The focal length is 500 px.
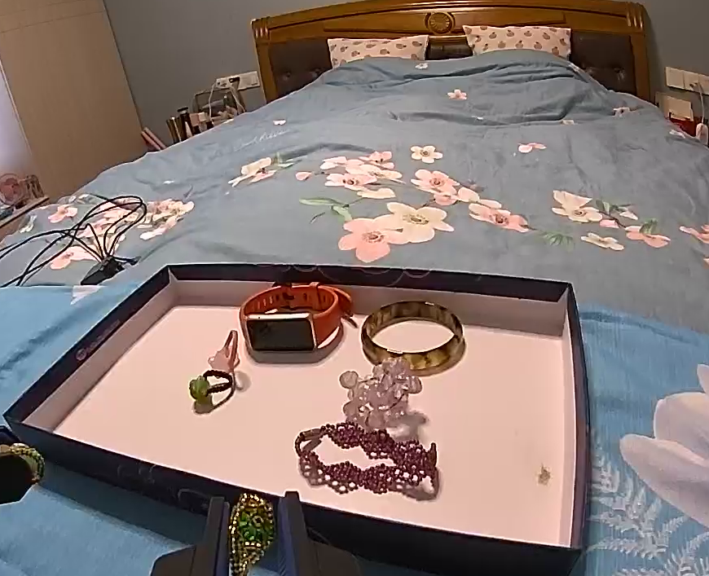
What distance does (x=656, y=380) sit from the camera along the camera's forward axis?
0.251 meters

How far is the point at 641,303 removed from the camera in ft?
1.526

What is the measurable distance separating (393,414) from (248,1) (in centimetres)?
256.6

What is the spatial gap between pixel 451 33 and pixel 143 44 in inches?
67.79

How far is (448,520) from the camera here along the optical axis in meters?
0.191

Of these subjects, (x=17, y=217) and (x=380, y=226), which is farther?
(x=17, y=217)

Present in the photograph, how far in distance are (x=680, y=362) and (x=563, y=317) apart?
0.274ft

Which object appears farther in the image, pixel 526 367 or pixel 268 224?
pixel 268 224

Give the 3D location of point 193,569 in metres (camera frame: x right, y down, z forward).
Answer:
(-0.029, 0.053, 0.081)

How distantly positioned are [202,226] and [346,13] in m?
1.848

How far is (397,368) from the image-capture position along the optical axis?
24.6 centimetres

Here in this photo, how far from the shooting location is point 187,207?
3.216 ft

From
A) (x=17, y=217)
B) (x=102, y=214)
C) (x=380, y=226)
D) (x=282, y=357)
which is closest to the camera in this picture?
(x=282, y=357)

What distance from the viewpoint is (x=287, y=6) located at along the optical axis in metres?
2.197

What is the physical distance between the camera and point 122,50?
2.570 meters

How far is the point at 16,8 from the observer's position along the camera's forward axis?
1.871m

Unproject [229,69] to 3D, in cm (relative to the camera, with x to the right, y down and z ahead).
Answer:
(-60.3, -120.4, 247.0)

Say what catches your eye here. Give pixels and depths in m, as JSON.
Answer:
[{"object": "dark blue tray", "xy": [569, 428], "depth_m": 0.222}, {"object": "headboard", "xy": [451, 29], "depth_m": 1.944}]
